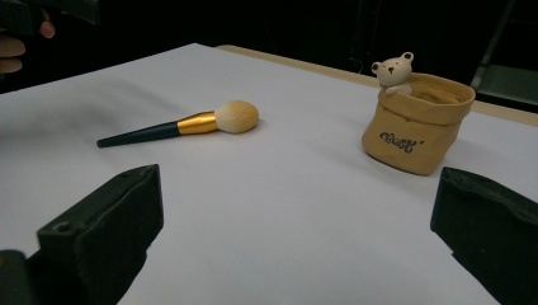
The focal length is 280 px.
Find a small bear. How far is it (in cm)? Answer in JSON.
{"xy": [392, 70], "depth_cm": 23.4}
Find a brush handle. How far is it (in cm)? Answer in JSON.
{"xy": [161, 131], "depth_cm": 32.6}
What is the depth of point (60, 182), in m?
0.276
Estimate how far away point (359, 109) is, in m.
0.378
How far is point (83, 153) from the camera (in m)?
0.317
